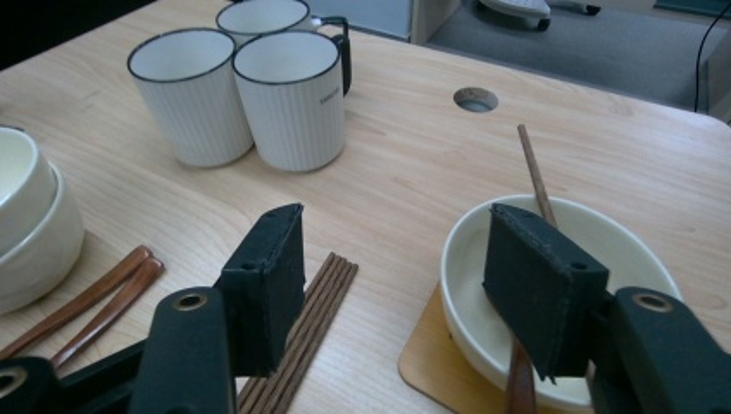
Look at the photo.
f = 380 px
Question: the spot at (224,221) further than 20 centimeters from cam
Answer: yes

Question: Okay, the spot at (506,164) versus the spot at (180,247): which one's closer to the camera?
Answer: the spot at (180,247)

Question: Estimate, in the real 3D scene, the distance from the spot at (614,282) to the spoon located at (537,178). A rough figure will do.
Answer: 8 centimeters

